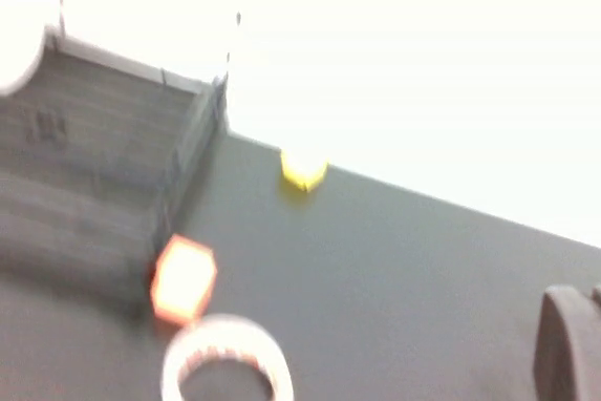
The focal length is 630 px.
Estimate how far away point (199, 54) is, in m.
0.749
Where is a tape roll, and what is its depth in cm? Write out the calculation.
Location: (220, 337)
Opposite edges: (165, 357), (283, 357)
Span in pixels = 283 - 165 = 118 px
True span ≈ 9.3 cm
Distance = focal length × true span / span in pixels = 630 × 9.3 / 118 = 49.7 cm
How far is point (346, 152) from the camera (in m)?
0.804
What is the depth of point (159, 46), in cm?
75.1
